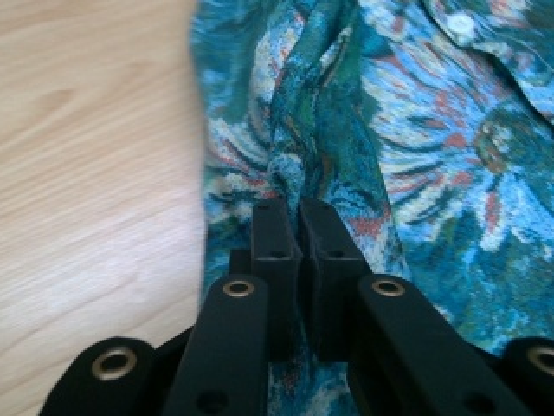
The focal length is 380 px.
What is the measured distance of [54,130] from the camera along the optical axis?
0.512 feet

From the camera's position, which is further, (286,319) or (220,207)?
(220,207)

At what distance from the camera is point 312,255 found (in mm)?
84

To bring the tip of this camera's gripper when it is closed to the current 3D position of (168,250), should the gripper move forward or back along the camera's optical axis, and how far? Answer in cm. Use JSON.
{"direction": "forward", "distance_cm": 2.4}

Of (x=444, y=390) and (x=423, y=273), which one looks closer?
(x=444, y=390)

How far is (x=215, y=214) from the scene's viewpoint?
0.136m

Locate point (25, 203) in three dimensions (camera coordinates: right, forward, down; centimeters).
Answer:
(-10.0, 14.2, -0.2)

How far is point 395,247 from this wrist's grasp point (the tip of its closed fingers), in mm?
39

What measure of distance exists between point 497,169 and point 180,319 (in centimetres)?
13.8

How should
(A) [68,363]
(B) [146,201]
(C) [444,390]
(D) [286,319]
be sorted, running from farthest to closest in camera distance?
(B) [146,201] > (A) [68,363] > (D) [286,319] > (C) [444,390]

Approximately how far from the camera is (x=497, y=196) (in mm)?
154

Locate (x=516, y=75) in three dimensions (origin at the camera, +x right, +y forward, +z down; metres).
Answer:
(0.107, 0.175, -0.059)

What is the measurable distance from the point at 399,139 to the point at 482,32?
7.6cm

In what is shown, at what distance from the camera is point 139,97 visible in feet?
0.542

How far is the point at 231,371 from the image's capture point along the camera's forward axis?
0.051 metres

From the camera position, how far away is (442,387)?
0.162 feet

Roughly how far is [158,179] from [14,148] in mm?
65

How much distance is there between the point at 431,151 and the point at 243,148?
0.257 feet

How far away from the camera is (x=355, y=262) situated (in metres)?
0.079

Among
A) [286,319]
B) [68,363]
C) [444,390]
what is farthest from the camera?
[68,363]

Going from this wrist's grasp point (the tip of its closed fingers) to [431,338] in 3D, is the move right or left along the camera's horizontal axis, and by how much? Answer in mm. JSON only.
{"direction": "right", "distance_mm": 21}

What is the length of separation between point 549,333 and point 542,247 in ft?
0.105

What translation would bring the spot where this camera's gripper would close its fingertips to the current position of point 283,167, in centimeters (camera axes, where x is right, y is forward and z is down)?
(0.0, 1.8, -2.2)

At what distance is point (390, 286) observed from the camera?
2.93 inches

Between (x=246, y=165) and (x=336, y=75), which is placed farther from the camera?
(x=336, y=75)

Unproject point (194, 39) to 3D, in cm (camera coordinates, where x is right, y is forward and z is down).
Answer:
(-3.9, 17.6, -8.0)

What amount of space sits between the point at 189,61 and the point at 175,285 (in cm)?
10.6
